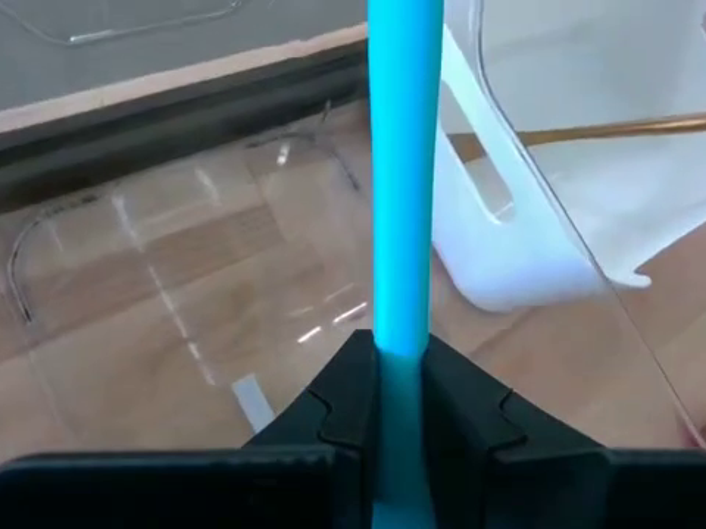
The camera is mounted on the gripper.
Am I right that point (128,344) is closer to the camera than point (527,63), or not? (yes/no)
Yes
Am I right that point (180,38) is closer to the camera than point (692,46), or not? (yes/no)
Yes
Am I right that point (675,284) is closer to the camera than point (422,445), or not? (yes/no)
No
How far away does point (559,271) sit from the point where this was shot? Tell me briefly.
Its depth is about 0.159 m.
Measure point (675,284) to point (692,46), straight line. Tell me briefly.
approx 0.131 m
